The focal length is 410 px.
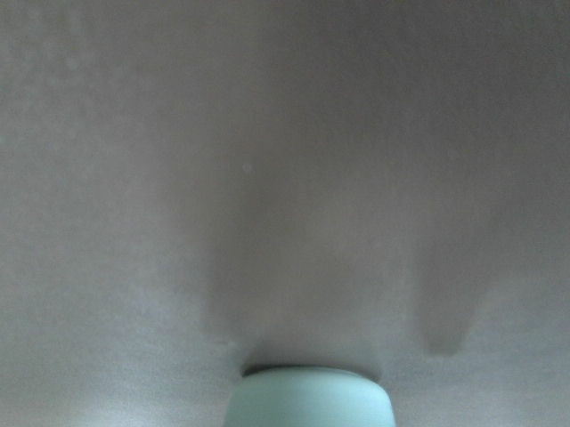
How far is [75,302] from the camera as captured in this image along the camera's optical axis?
10.6 centimetres

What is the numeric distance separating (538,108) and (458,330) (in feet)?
0.252

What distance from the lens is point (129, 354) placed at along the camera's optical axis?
0.462 feet

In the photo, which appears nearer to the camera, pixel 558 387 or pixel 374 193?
pixel 374 193

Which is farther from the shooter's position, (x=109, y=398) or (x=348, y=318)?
(x=109, y=398)

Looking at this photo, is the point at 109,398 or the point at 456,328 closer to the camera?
the point at 456,328

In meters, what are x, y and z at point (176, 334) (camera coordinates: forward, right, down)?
(0.123, -0.032, 0.035)

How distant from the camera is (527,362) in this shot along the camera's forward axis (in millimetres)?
131

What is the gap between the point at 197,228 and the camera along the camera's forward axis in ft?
0.247

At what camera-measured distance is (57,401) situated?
0.709 ft

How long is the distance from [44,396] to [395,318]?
191 millimetres

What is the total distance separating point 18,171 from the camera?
0.211 ft

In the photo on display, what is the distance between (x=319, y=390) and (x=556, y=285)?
76 mm

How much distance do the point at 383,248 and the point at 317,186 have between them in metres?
0.023

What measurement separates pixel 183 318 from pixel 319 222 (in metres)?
0.058

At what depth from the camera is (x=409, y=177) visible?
62 millimetres

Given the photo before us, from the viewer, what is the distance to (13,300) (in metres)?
0.106

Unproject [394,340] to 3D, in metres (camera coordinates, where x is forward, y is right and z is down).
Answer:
(0.119, 0.031, 0.036)

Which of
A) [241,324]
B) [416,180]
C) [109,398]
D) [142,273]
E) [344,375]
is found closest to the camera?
[416,180]

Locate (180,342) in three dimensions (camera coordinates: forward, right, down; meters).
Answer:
(0.128, -0.033, 0.039)

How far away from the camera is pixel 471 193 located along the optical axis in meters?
0.064

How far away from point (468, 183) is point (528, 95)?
0.016 meters

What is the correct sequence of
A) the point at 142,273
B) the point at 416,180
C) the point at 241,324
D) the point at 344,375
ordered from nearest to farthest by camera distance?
1. the point at 416,180
2. the point at 142,273
3. the point at 241,324
4. the point at 344,375
